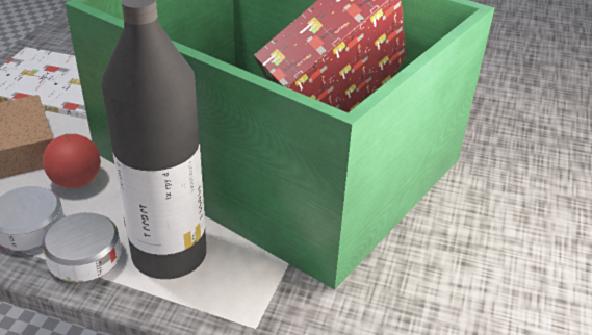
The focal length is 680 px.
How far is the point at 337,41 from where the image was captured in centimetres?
75.0

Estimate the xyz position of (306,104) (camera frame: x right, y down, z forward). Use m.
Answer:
(0.009, -0.058, 0.636)

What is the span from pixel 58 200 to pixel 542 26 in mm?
908

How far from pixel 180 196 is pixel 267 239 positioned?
0.448 feet

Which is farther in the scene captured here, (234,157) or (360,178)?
(234,157)

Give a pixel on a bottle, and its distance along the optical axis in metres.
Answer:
(155, 145), 0.637 metres

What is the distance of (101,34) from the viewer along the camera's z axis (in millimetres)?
779

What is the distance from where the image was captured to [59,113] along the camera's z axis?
1000mm

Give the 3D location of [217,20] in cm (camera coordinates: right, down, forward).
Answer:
(-11.7, -22.0, 102.0)

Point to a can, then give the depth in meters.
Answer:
(81, 247), 0.737 meters

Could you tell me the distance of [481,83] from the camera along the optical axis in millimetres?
1101

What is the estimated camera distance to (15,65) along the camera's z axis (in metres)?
1.087

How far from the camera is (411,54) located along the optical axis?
35.01 inches

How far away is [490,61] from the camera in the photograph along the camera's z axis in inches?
45.55

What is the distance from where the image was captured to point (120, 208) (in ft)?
2.757

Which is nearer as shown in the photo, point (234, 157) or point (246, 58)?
point (234, 157)

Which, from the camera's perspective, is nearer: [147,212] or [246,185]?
[147,212]

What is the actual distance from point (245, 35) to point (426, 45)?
307 mm

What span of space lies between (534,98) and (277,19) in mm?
413
